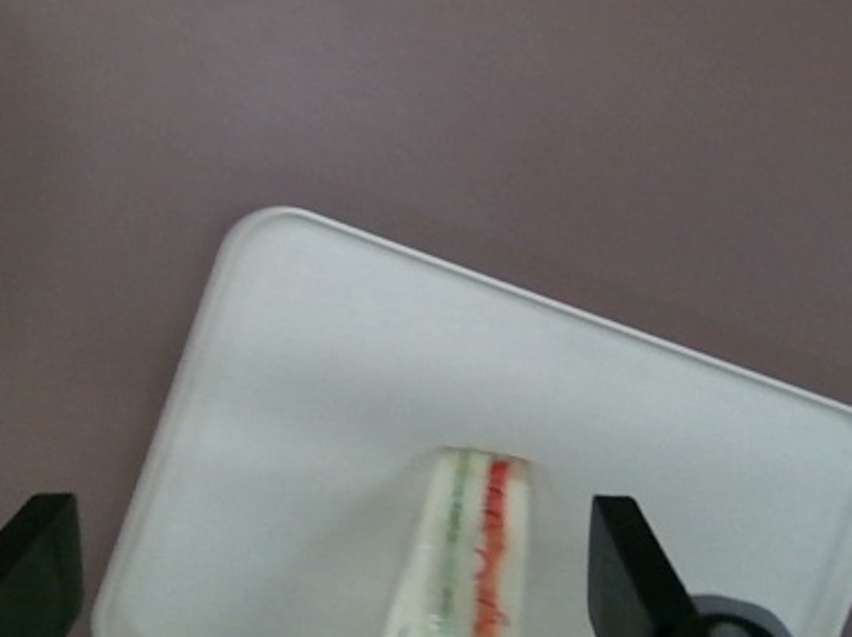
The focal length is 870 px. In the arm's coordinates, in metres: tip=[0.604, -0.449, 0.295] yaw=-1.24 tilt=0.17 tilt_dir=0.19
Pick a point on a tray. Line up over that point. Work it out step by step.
Tray: at (347, 354)
Going straight down, the gripper lands at: (368, 329)
Error right in the image ≈ -0.012 m
Error up in the image ≈ -0.013 m
Image right, in the arm's axes = (cos(yaw), sin(yaw)) = (cos(-1.24), sin(-1.24)) = (0.325, -0.946)
Image up, in the arm's axes = (-sin(yaw), cos(yaw)) = (0.946, 0.325)
Move = error right × image right + error up × image up = -0.012 × (0.325, -0.946) + (-0.013) × (0.946, 0.325) = (-0.016, 0.007) m
Target = tip + move = (0.604, -0.449) + (-0.016, 0.007) = (0.588, -0.442) m
Distance to move = √((-0.016)² + 0.007²) = 0.017 m
Already lined up (within 0.02 m)? 0.017 < 0.02, so yes
